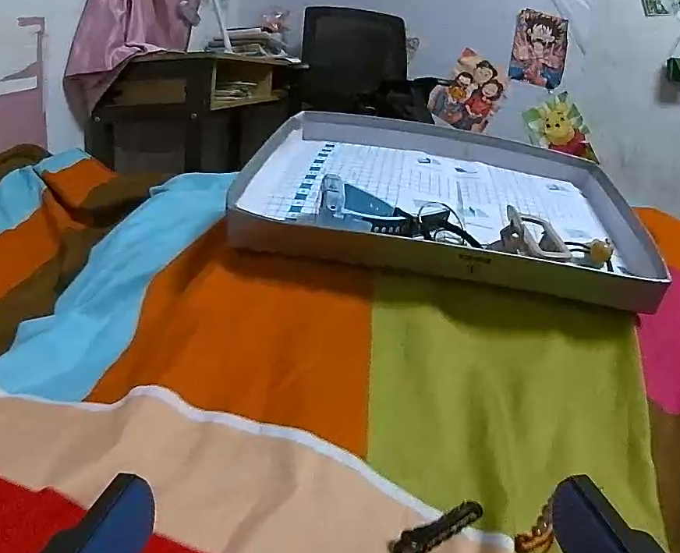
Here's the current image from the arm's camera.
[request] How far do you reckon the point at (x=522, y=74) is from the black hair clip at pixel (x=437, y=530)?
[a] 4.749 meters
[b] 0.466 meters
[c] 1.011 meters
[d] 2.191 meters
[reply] [d] 2.191 meters
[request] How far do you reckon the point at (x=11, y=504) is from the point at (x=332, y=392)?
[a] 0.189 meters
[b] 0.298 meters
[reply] [a] 0.189 meters
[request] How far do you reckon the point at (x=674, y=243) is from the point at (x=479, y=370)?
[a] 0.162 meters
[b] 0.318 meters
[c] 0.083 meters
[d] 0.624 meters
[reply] [b] 0.318 meters
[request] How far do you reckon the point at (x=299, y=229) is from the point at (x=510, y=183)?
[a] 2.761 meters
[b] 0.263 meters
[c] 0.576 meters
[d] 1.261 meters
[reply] [b] 0.263 meters
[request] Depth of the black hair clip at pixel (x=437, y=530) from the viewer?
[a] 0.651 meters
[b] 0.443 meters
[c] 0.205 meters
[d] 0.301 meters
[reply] [c] 0.205 meters
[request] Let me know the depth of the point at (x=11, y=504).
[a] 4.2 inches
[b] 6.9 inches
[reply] [b] 6.9 inches
